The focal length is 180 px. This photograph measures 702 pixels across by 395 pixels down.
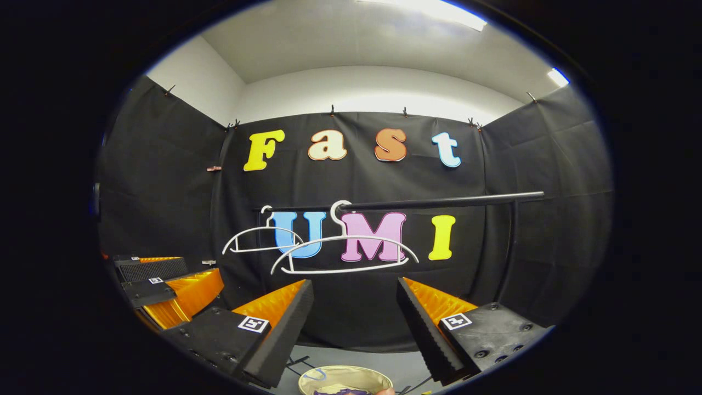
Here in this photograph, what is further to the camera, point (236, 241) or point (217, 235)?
point (217, 235)

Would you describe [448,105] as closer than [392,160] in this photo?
No

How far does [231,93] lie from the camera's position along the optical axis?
1.20 meters

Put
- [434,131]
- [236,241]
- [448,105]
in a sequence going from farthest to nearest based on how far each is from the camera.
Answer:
1. [448,105]
2. [434,131]
3. [236,241]

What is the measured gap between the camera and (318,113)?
1.05m

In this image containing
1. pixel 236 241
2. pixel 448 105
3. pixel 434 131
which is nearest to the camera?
pixel 236 241

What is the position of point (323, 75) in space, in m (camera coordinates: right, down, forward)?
(-0.302, -1.490, 1.357)

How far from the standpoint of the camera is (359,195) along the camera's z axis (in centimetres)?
94.1

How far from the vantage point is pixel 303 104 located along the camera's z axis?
119.7 cm

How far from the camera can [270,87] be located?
4.304 feet

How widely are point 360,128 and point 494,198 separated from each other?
98.1 centimetres

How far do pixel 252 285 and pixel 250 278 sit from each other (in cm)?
5.0

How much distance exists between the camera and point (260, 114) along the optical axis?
109.7cm

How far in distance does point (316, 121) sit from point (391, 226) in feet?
2.88

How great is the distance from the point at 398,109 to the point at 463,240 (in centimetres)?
110.5

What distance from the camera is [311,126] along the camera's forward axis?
1025 mm

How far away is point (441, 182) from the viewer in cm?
95.5

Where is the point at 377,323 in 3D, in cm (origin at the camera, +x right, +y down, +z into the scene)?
(15.2, 84.7, 82.9)

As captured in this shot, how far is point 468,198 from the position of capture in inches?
9.68

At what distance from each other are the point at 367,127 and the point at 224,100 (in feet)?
5.20

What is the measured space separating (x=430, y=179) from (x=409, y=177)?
137 mm

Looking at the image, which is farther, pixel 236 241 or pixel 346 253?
pixel 346 253

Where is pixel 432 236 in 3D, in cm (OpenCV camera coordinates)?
(43.7, 21.6, 87.3)
